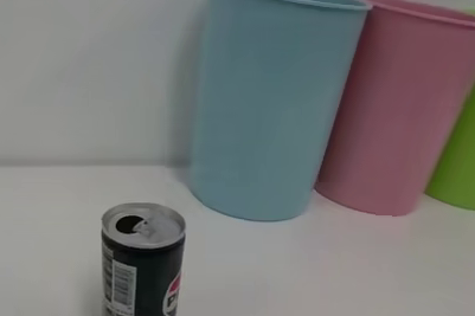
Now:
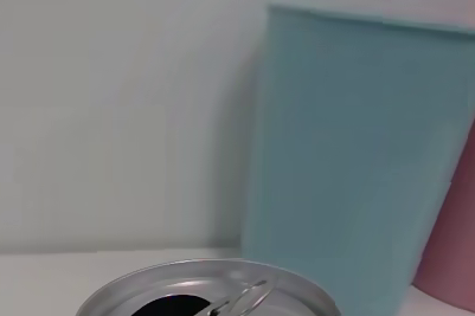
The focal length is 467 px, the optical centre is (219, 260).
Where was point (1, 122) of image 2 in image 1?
[8, 59]
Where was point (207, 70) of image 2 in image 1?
[165, 24]
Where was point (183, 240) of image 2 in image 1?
[147, 158]
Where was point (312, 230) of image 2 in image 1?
[237, 142]
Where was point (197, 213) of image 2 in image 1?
[157, 136]
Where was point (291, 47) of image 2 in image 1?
[221, 12]
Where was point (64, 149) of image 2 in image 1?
[56, 82]
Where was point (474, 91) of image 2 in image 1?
[341, 47]
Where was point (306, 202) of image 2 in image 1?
[233, 122]
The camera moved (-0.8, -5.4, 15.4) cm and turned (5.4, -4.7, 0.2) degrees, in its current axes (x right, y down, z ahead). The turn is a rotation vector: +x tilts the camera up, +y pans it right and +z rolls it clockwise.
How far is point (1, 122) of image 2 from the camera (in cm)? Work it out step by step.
Match in image 1: (8, 59)
Lens distortion: small
With the camera's turn undone = (8, 59) rotated by (-5.4, 4.7, -0.2) degrees = (58, 115)
Parallax in x = 58 - 1 = 57 px
Pixels from centre = 58 - 219 = -161 px
Depth = (focal length · move right - pixels from centre · move ahead) / parallax = (467 · (-0.8) - (-161) · 15.4) / 57 = (-373.6 - (-2479.4)) / 57 = 2105.8 / 57 = 36.9 cm
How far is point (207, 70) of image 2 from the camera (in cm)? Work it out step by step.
Match in image 1: (165, 24)
Lens distortion: small
With the camera's turn undone = (165, 24) rotated by (-5.4, 4.7, -0.2) degrees = (204, 78)
Parallax in y = 78 - 70 = 8 px, too small to triangulate
Depth by eye ≈ 39.1 cm
